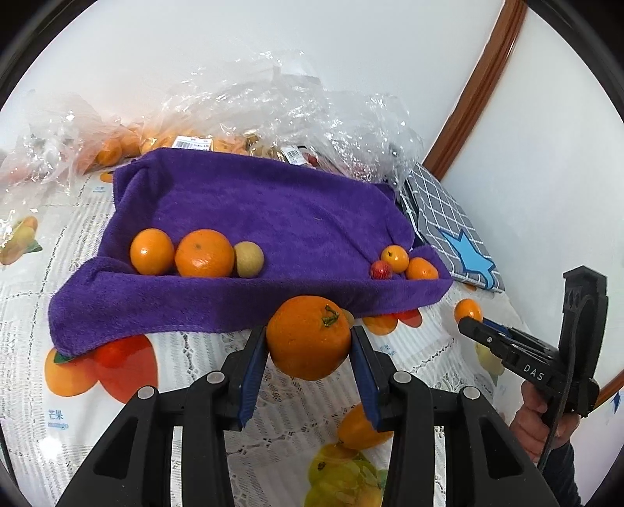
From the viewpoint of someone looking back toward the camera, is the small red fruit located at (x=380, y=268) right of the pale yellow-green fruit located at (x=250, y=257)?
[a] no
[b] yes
[a] no
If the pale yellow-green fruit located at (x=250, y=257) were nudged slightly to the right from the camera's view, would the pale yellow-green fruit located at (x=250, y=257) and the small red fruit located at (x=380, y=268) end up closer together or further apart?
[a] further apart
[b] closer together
[b] closer together
